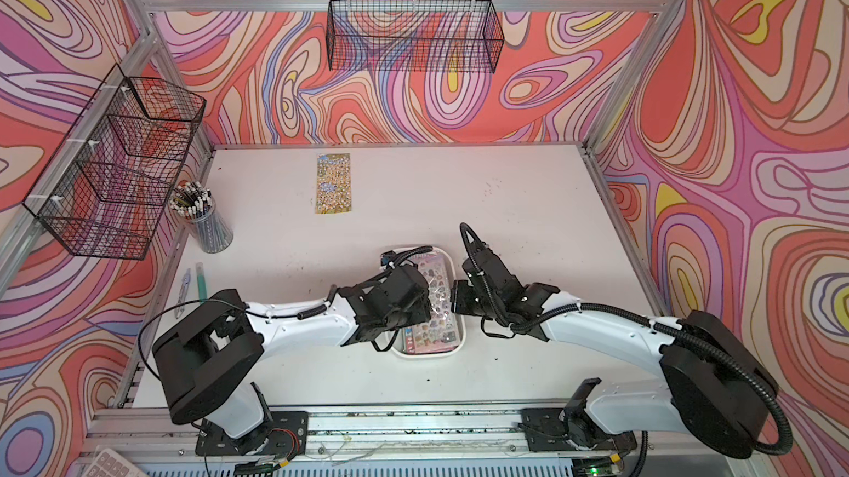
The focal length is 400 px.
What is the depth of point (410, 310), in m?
0.738
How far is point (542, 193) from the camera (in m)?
1.116
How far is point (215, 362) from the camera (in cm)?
43.6
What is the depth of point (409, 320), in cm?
75.1
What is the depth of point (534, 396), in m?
0.791
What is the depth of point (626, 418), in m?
0.578
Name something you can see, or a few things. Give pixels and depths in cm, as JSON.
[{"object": "mesh pen cup", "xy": [214, 236], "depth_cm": 95.7}]
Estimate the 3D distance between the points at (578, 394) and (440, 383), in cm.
25.4
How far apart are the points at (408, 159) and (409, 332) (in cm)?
53.6
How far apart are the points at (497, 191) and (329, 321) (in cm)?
70.3
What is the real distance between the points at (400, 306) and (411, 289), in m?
0.038
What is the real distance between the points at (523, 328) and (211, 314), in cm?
44.9
